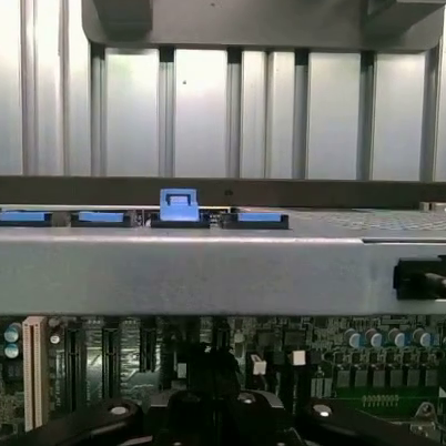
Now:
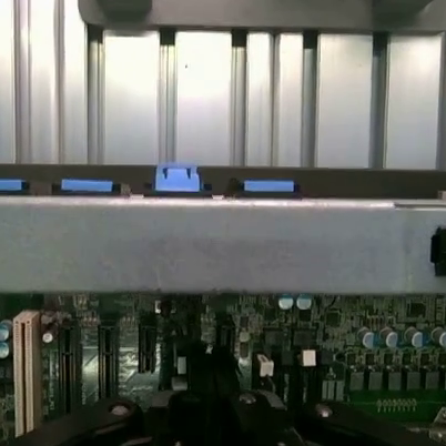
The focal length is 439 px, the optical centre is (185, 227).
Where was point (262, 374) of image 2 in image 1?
[255, 372]
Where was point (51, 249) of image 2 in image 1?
[75, 278]
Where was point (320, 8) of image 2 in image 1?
[311, 28]
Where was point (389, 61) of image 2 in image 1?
[376, 76]
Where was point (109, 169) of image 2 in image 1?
[114, 182]
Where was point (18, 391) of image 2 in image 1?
[27, 388]
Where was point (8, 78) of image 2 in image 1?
[15, 93]
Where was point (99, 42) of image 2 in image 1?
[101, 58]
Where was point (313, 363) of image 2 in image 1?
[303, 362]
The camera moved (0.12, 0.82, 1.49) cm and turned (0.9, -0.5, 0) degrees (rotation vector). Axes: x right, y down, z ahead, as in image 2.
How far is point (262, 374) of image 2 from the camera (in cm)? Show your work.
Match in image 1: (255, 372)
Lens distortion: small
Corrected for the turn = (255, 372) rotated by (-0.9, 0.5, 0) degrees = (259, 380)
Shift in y = 380 - 374 = 6 px, too small to triangulate
Depth ≈ 21.5 cm
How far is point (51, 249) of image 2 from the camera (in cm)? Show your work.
Match in image 1: (75, 278)
Lens distortion: small
Corrected for the turn = (75, 278) rotated by (-0.9, 0.5, 0) degrees = (79, 285)
Shift in y = 285 - 249 = 36 px
Pixels from centre = 285 - 227 = 58 px
Depth = (focal length × move down - pixels from centre × move ahead) / shift = (439 × 0.82 - 58 × 1.49) / 36 = (359.98 - 86.42) / 36 = 273.56 / 36 = 7.6 cm
